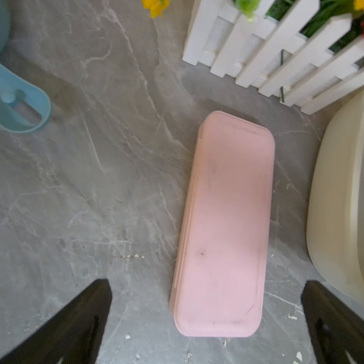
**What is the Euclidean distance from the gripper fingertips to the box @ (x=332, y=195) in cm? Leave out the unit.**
20.0

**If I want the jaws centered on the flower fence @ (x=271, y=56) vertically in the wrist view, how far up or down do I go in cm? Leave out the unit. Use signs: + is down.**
-9.7

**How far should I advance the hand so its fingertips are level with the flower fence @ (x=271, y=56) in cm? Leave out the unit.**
18.9

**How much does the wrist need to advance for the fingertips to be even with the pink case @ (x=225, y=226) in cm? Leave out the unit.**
9.6

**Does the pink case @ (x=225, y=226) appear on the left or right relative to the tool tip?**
right

